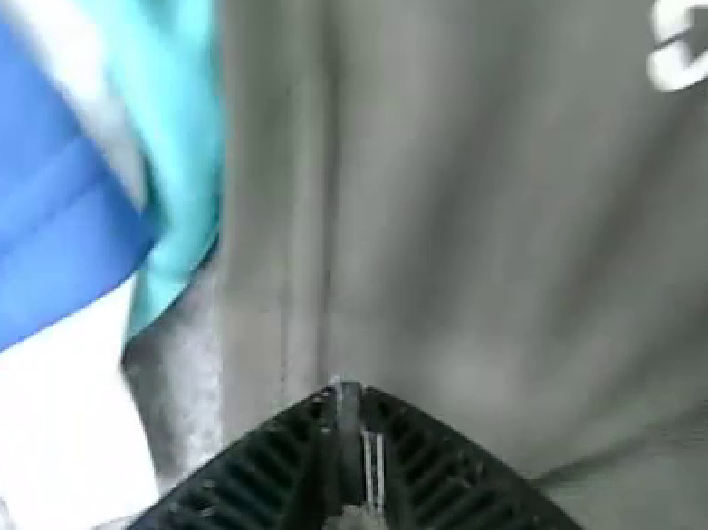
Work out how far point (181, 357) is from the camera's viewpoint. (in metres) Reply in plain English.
I'd estimate 0.155 meters.
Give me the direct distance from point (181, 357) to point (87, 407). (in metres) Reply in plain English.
That's roughly 0.018 meters.
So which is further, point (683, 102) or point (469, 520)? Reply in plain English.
I think point (683, 102).
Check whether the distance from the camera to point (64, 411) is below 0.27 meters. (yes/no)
yes
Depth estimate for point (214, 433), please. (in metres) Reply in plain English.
It's roughly 0.158 meters from the lens.
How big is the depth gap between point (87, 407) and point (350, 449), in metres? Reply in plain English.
Close to 0.031 meters.
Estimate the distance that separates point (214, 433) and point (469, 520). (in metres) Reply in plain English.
Around 0.076 meters, point to point.
